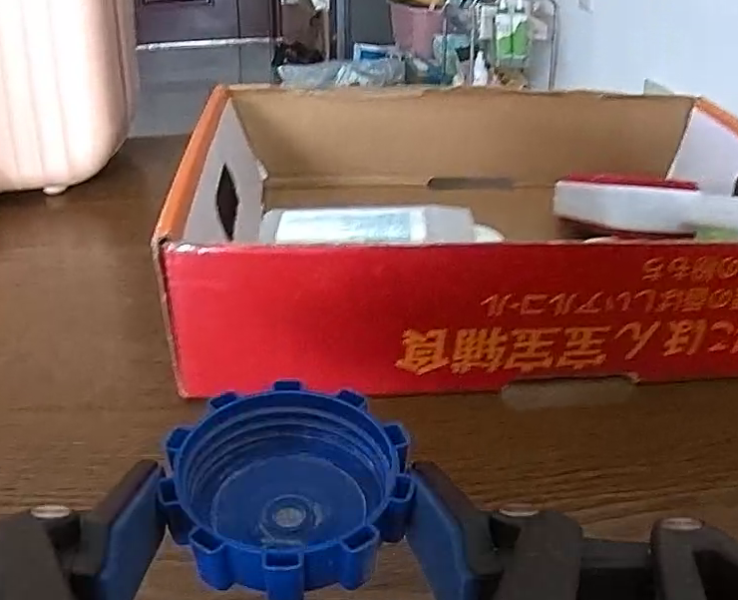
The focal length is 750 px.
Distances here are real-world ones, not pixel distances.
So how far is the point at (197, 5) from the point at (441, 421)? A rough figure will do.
About 4.6 m.
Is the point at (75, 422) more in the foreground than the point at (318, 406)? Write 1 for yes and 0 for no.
0
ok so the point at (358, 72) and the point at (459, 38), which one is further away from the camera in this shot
The point at (358, 72).
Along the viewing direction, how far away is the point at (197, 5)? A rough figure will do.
About 4.4 m.
